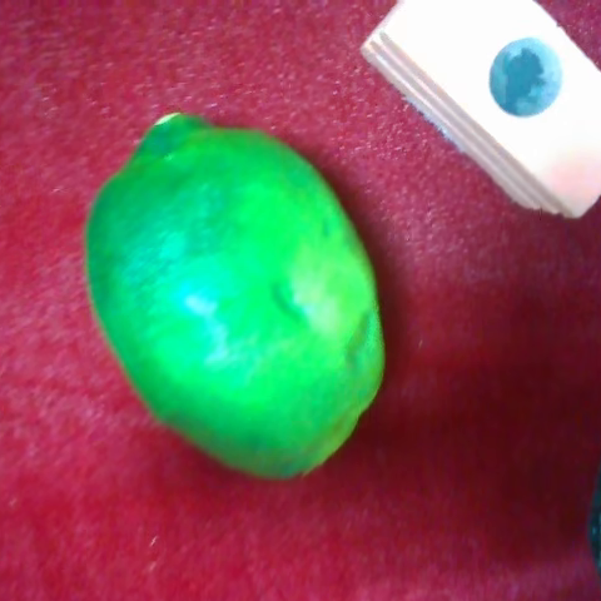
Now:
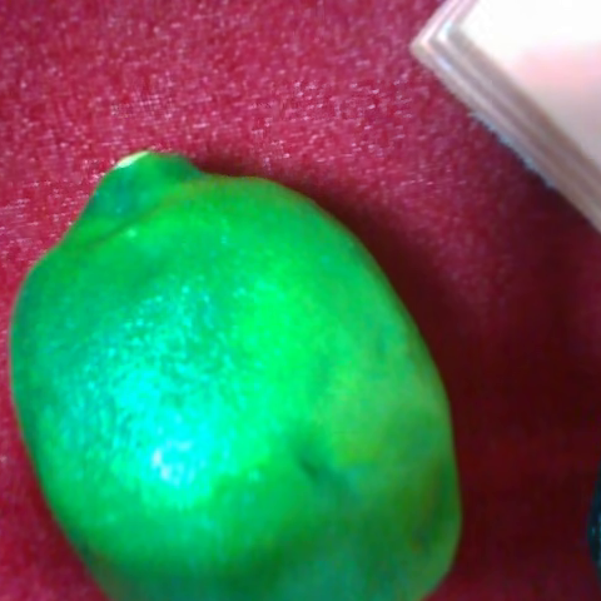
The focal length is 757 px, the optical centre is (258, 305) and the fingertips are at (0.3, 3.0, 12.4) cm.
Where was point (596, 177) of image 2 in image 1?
[483, 136]
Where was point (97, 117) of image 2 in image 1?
[138, 98]
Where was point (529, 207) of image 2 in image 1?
[447, 167]
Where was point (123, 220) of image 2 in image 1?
[163, 153]
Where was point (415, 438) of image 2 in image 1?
[348, 293]
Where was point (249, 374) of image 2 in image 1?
[244, 238]
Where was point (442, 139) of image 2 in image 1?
[384, 117]
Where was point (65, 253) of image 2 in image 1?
[125, 174]
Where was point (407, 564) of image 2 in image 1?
[343, 372]
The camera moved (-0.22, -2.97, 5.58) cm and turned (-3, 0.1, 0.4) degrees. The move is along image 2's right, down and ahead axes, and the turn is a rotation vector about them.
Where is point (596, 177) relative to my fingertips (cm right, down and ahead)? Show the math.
In image 1: (483, 136)
Lens distortion: small
Corrected for the turn = (483, 136) rotated by (3, -0.1, -0.4) degrees = (483, 92)
Parallax in x = 483 - 596 = -113 px
Pixels from centre = 483 - 258 = 225 px
Depth = (focal length * move right - pixels from centre * move ahead) / parallax = (757 * (-0.22) - 225 * 5.58) / (-113) = (-166.54 - 1255.5) / (-113) = -1422.04 / (-113) = 12.6 cm
Right of the camera = (x - centre x) * depth / focal length = (596 - 258) * 12.6 / 757 = 5.6 cm
Down from the camera = (y - centre y) * depth / focal length = (177 - 305) * 12.6 / 757 = -2.1 cm
From the fingertips = (right, down, depth) - fingertips = (5.6, -2.1, 12.6) - (0.3, 3.0, 12.4) = (5.3, -5.1, 0.2) cm
Would closing now pinch that exact spot? no
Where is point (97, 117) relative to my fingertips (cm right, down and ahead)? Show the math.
In image 1: (138, 98)
Lens distortion: small
Corrected for the turn = (138, 98) rotated by (3, -0.1, -0.4) degrees = (133, 56)
Parallax in y = 56 - 117 = -61 px
Pixels from centre = 56 - 305 = -249 px
Depth = (focal length * move down - pixels from centre * move ahead) / parallax = (757 * (-2.97) - (-249) * 5.58) / (-61) = (-2248.29 - (-1389.42)) / (-61) = -858.87 / (-61) = 14.1 cm
Right of the camera = (x - centre x) * depth / focal length = (97 - 258) * 14.1 / 757 = -3.0 cm
Down from the camera = (y - centre y) * depth / focal length = (117 - 305) * 14.1 / 757 = -3.5 cm
From the fingertips = (right, down, depth) - fingertips = (-3.0, -3.5, 14.1) - (0.3, 3.0, 12.4) = (-3.3, -6.5, 1.7) cm
Would closing now pinch that exact spot? no
